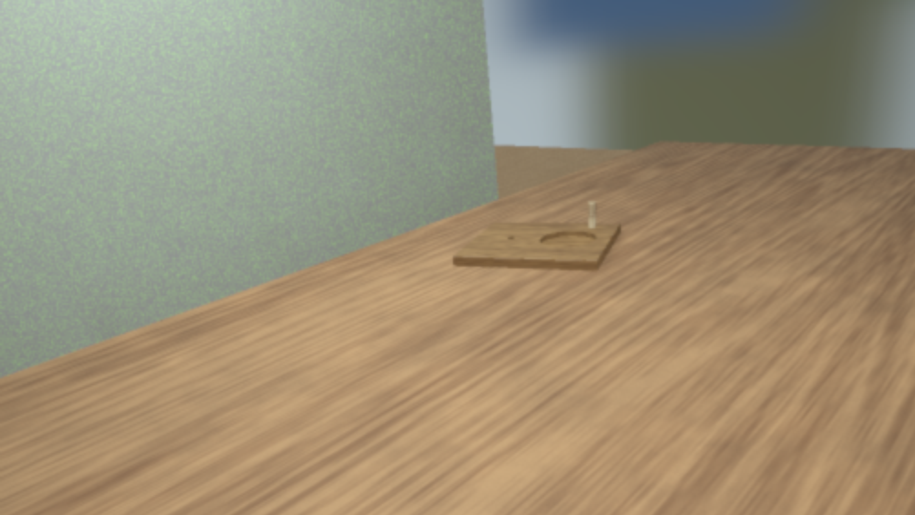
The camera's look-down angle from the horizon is 18 deg.
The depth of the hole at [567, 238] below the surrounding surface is 0.5 cm.
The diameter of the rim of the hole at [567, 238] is 4.9 cm.
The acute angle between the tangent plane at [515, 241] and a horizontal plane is 0 deg.
